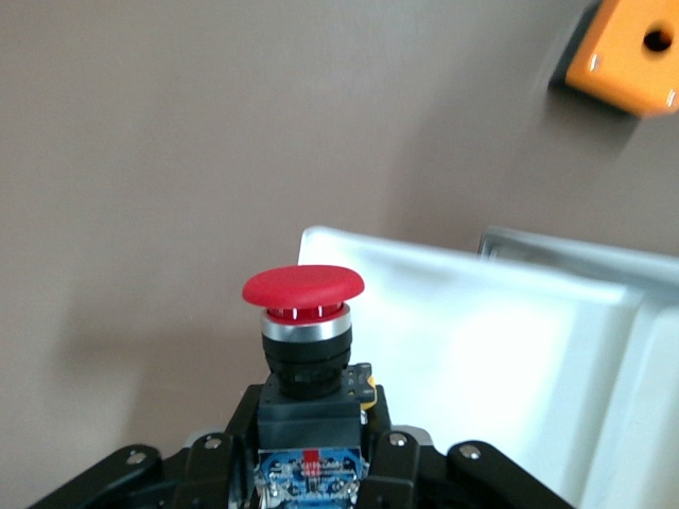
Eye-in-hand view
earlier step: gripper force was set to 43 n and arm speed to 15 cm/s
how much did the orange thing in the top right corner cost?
can't tell from a photo
How far does the surface at (57, 125) lie from the point of view of this shot (mm)?
approx. 382 millimeters
Between the surface at (448, 103) and the red cap at (305, 286), what's the distance (mm)?
approx. 301 millimeters
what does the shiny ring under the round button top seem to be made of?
it looks like it's made of silvery metal.
Depth check: is the surface at (664, 181) in front of the red cap at (305, 286) from the camera's point of view? Return a boolean.
false
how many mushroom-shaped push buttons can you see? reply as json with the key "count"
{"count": 1}
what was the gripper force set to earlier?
the gripper force was set to 43 n.
Checking: how far is the surface at (428, 48) from my camera right now (mm)?
approx. 361 millimeters
